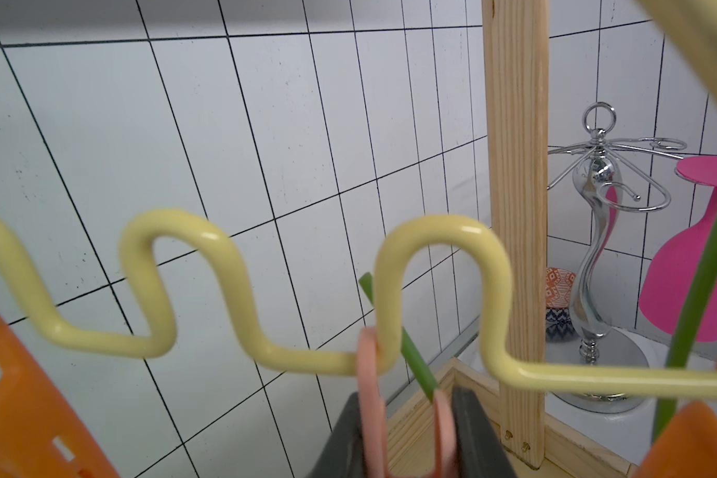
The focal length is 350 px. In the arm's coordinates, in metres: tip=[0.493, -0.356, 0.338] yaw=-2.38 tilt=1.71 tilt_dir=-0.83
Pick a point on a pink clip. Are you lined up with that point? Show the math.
Pink clip: pixel (369, 396)
Where the gripper would land if lowered vertically: (402, 403)
Offset right in the picture ≈ -0.005 m
Offset up in the picture ≈ -0.015 m (measured in the arm's xy plane; from this camera angle, the point appears above the landing spot)
Picture right, in the arm's axes = (cos(yaw), sin(yaw)) = (cos(-2.38), sin(-2.38)) = (-0.724, -0.690)
Picture up, in the arm's axes = (-sin(yaw), cos(yaw)) = (0.690, -0.724)
Move = offset right · picture right + offset up · picture up = -0.005 · (-0.724, -0.690) + (-0.015) · (0.690, -0.724) = (-0.007, 0.014) m
Target = tip + move = (0.493, -0.356) + (-0.007, 0.014) = (0.486, -0.342) m
Length of the move = √((-0.007)² + 0.014²) = 0.016 m
Lined up (within 0.02 m)? 0.016 < 0.02, so yes
